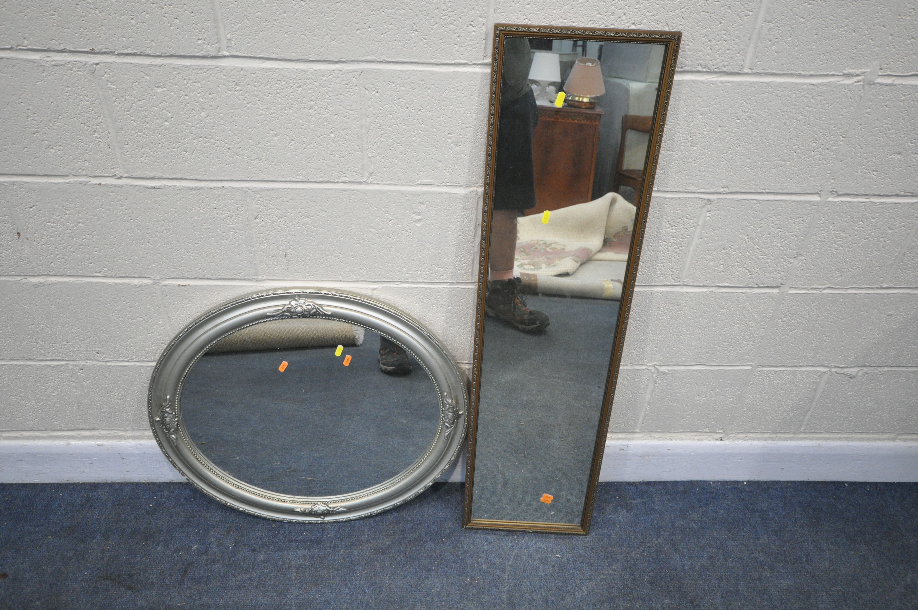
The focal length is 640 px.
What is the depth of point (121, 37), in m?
1.199
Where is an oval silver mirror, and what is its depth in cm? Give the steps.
Position in the image: (308, 404)
Edges: (149, 396), (465, 412)
Size in the image = sqrt((465 - 149)^2 + (412 - 396)^2) = 316 px
Real size ≈ 77.5 cm
Depth = focal length * real size / size in the image = 640 * 77.5 / 316 = 157.0 cm
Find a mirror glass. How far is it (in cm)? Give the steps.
Position in the image: (555, 266)
Edges: (522, 520), (585, 42)
Size in the image = sqrt((585 - 522)^2 + (520 - 42)^2) = 482 px
Real size ≈ 99.9 cm
Depth = focal length * real size / size in the image = 640 * 99.9 / 482 = 132.6 cm
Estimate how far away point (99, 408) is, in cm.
165.8
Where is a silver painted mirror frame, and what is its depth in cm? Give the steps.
Position in the image: (327, 310)
Edges: (148, 396), (467, 410)
Size in the image = sqrt((467 - 148)^2 + (410 - 396)^2) = 319 px
Real size ≈ 77.1 cm
Depth = focal length * real size / size in the image = 640 * 77.1 / 319 = 154.7 cm
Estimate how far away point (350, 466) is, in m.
1.645
